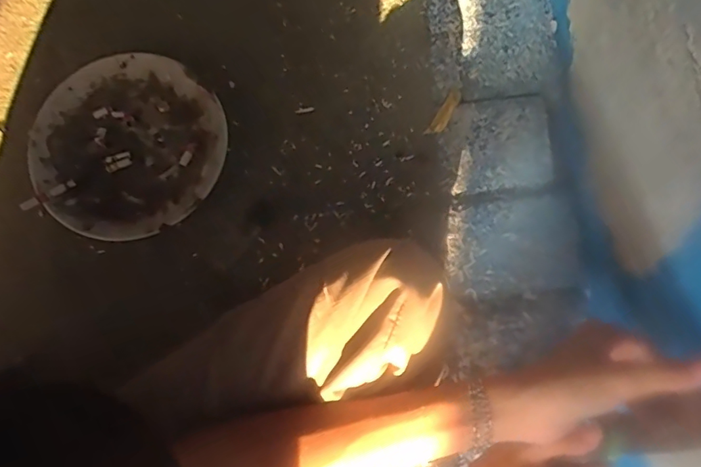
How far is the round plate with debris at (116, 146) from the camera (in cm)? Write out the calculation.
Opposite edges: (26, 148), (227, 146)
True size ~ 20.6 cm
Apparent size = sqrt((227 - 26)**2 + (148 - 146)**2) = 201 px
Focal length ~ 490 px
Distance = focal length * true size / apparent size = 490 * 20.6 / 201 = 50.2 cm
